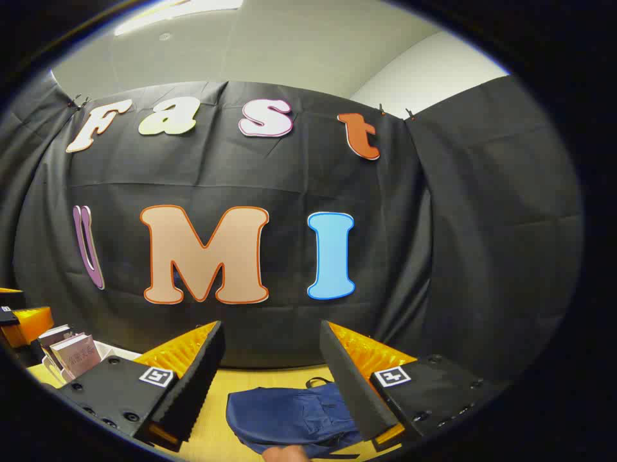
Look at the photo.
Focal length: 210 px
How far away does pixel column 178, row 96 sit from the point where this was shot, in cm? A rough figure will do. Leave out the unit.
57
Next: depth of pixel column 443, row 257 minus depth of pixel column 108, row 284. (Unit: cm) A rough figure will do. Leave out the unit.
28
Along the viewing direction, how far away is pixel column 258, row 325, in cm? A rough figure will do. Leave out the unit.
58
